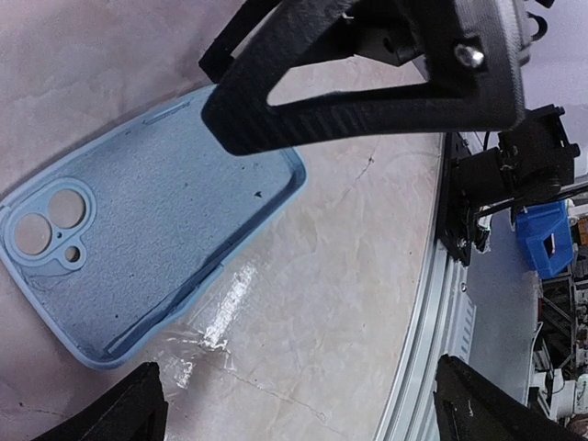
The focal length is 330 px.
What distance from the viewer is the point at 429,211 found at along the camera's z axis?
0.303m

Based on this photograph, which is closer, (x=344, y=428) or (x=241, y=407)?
(x=241, y=407)

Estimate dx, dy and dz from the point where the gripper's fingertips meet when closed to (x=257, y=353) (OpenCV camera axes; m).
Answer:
(-0.020, 0.014, 0.056)

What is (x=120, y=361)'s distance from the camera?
0.349 feet

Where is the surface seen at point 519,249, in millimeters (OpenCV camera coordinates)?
(454, 57, 547)

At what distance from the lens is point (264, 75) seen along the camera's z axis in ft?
0.209

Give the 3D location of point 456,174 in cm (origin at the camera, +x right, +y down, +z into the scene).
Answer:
(18.5, -5.4, 34.0)

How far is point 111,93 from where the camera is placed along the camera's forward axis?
0.424 feet

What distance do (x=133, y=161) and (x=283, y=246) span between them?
89 millimetres

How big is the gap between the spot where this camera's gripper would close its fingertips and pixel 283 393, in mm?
71

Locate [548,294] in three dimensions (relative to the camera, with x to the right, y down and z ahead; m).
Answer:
(2.807, 0.812, 2.761)

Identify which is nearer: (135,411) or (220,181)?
(135,411)

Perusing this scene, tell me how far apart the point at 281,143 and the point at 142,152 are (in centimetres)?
8.9

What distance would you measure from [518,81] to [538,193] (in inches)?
11.36

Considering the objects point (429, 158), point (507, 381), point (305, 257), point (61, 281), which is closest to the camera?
point (61, 281)

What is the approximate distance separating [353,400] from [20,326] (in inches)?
7.29

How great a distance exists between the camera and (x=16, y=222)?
0.305 ft

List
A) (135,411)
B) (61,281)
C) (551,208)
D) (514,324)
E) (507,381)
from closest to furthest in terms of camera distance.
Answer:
(135,411), (61,281), (507,381), (514,324), (551,208)

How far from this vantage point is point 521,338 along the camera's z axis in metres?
0.467

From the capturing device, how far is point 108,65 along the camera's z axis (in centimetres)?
13.0

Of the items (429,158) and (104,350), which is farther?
(429,158)

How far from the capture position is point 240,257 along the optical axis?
15.7 cm

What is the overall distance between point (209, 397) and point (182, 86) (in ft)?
0.508

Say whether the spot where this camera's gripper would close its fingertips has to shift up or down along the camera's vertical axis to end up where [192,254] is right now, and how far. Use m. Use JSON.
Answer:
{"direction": "up", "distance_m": 0.035}

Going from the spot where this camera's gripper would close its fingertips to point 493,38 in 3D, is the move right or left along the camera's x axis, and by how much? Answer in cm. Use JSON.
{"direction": "right", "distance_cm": 4.1}

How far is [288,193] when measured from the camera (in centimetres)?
18.7

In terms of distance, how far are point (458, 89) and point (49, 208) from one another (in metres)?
0.143
